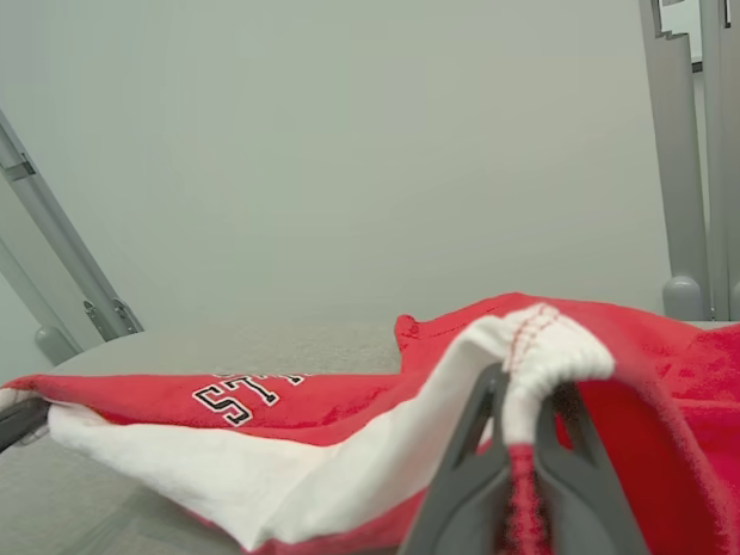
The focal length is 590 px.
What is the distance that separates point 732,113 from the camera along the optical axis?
1.525ft

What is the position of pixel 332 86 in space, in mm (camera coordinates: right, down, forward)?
(-37, -210, 697)

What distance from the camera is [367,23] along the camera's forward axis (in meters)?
0.633

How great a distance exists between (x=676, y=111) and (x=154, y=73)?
644 mm

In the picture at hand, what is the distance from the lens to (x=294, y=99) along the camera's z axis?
2.413 ft

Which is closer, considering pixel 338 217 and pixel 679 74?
pixel 679 74

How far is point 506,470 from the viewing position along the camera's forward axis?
0.247 feet

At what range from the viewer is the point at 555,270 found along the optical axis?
644mm

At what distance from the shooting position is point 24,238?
1145 mm

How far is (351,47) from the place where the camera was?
65.7 cm

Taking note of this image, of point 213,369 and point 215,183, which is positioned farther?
point 215,183

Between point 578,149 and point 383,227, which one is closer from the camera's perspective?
point 578,149

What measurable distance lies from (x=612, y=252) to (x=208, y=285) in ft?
2.176

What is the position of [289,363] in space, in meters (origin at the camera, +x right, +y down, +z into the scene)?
(-0.051, 0.056, 0.401)

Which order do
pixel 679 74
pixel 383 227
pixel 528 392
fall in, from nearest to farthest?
pixel 528 392
pixel 679 74
pixel 383 227

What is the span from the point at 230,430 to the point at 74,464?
0.175m

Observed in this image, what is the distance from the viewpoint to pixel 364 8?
2.056 ft

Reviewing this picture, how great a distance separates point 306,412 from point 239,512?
0.051 metres

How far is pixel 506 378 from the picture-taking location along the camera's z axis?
9.1cm

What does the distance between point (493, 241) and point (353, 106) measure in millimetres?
214

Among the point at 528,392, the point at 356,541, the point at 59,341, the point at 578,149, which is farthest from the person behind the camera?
the point at 59,341

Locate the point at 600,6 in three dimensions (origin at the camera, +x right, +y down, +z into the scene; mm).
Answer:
(196, -234, 495)

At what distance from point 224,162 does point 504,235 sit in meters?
0.400
